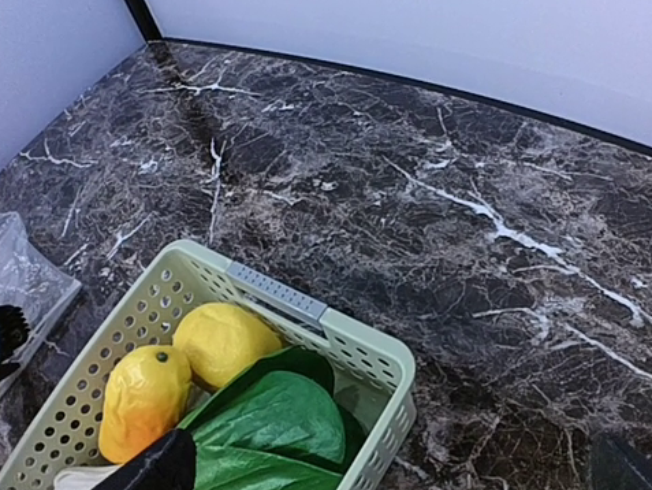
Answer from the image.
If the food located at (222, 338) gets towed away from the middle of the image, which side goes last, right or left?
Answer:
Right
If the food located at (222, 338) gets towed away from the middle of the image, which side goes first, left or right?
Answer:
Left
